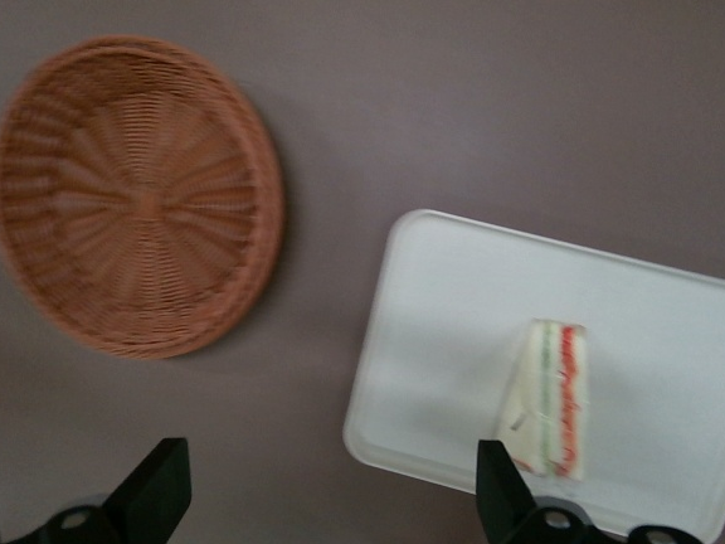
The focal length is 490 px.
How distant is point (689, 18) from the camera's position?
0.423m

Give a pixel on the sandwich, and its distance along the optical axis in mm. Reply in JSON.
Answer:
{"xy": [551, 397], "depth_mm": 448}

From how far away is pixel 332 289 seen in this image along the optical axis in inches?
19.36

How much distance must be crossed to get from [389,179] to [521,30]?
0.177 meters

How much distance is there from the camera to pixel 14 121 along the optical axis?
466mm

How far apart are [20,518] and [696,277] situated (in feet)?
2.552

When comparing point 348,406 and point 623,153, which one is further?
point 348,406

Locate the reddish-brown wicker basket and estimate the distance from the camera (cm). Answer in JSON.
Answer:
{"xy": [130, 194], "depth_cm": 49.9}

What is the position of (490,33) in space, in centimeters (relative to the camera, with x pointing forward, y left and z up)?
(44.7, -11.7, 21.7)

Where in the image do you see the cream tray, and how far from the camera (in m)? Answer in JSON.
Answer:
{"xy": [460, 295], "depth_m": 0.474}

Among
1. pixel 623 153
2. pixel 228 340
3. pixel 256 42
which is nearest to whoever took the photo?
pixel 623 153

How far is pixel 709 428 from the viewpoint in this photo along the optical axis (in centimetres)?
45.2

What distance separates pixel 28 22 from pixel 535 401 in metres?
0.631

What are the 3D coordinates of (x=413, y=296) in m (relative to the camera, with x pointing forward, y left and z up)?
(0.480, -0.050, -0.024)

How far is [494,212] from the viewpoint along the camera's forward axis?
0.462m

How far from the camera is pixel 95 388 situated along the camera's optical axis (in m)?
0.542

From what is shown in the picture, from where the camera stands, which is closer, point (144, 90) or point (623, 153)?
point (623, 153)

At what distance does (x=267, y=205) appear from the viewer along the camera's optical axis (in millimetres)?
432

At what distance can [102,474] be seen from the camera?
0.552 m

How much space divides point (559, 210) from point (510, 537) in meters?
0.404
